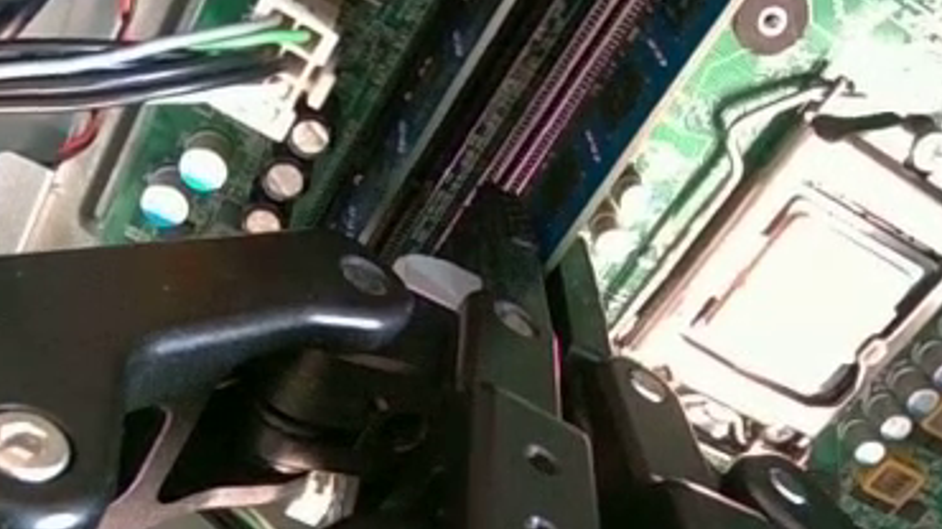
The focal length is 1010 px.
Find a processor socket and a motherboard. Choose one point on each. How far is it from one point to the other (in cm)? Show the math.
Processor socket: pixel (838, 253), depth ≈ 18.0 cm
Motherboard: pixel (871, 75), depth ≈ 16.7 cm
Gap across the image ≈ 2.9 cm
Depth gap = 18.0 - 16.7 = 1.3 cm
Distance = sqrt(gap across the image^2 + depth gap^2) = sqrt(2.9^2 + 1.3^2) = 3.2 cm
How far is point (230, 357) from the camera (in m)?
0.10
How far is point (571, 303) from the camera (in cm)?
14.8
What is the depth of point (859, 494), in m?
0.22
